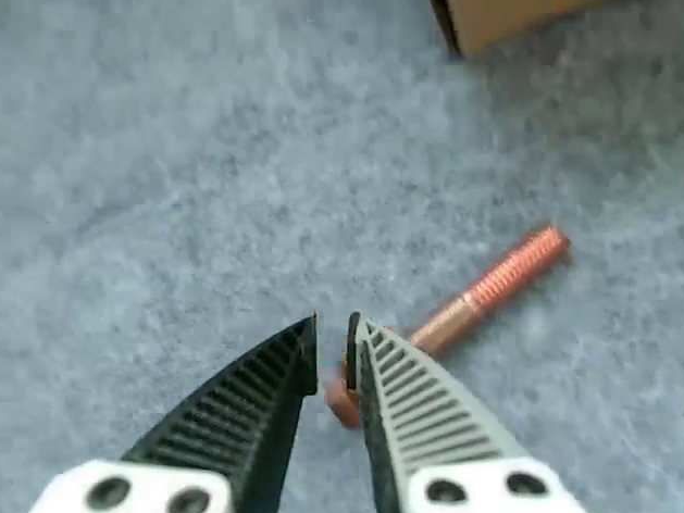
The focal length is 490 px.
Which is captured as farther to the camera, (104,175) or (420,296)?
(104,175)

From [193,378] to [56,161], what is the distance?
9.5 centimetres

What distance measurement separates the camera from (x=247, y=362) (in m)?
0.10

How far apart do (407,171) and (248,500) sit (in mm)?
90

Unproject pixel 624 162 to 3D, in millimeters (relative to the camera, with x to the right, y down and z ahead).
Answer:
(67, -22, 119)

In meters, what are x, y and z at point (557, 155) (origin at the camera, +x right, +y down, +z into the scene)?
(0.053, -0.025, 0.123)

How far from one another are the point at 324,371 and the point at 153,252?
6.9 cm

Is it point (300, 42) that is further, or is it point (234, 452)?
point (300, 42)

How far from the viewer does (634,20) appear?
12.0 centimetres

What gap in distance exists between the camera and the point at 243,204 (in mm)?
151

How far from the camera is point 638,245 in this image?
117 millimetres

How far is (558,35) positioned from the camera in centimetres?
12.5

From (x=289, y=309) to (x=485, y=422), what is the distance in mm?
70

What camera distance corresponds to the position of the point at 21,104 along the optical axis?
7.24 inches

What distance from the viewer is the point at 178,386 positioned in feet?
0.50

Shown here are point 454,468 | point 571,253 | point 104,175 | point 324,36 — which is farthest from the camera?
point 104,175

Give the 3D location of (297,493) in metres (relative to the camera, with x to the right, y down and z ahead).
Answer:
(-0.013, 0.067, 0.140)

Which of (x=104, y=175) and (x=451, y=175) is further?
(x=104, y=175)

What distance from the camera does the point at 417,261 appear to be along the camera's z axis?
13.3 cm

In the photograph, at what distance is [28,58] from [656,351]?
22.6 centimetres

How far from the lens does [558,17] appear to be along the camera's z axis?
0.12 m

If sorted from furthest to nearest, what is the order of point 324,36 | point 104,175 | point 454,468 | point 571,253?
1. point 104,175
2. point 324,36
3. point 571,253
4. point 454,468
